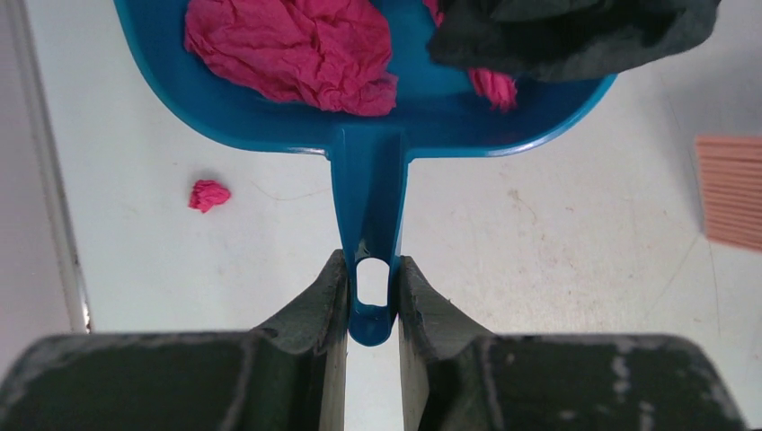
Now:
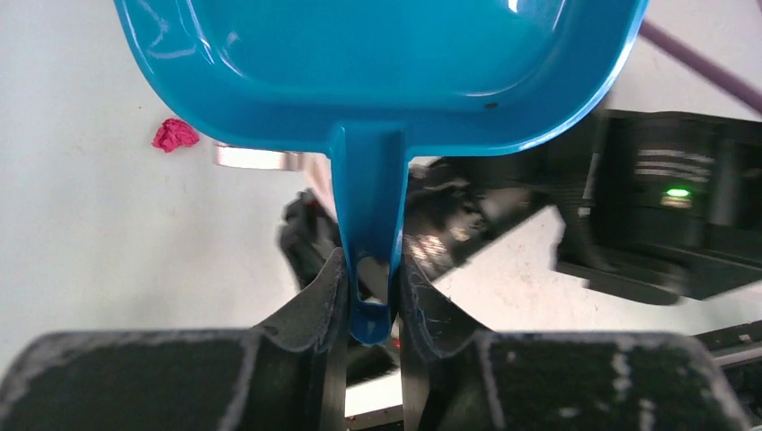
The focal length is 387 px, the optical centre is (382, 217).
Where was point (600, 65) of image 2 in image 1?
moved
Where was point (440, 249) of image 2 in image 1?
out of view
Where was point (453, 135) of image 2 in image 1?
moved
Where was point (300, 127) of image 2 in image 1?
moved
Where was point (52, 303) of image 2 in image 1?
hidden
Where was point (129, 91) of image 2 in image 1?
[162, 147]
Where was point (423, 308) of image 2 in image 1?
on the gripper
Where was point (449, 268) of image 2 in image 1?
out of view
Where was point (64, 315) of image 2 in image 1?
hidden
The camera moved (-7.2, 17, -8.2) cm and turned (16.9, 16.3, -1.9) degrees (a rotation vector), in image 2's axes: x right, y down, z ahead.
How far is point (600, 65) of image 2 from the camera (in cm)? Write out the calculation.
Same point in image 1: it moved, so can't triangulate
Estimated depth ≈ 8.9 cm
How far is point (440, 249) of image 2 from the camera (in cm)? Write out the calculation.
Same point in image 1: out of view, so can't triangulate
Estimated depth ≈ 19.5 cm
